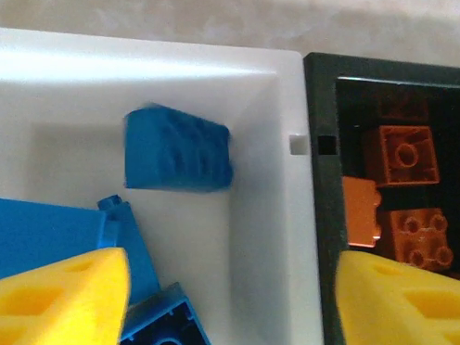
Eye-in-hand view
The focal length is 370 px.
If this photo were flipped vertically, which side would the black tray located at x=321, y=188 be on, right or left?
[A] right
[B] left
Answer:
[A]
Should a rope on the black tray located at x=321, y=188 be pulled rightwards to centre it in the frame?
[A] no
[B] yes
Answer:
[A]
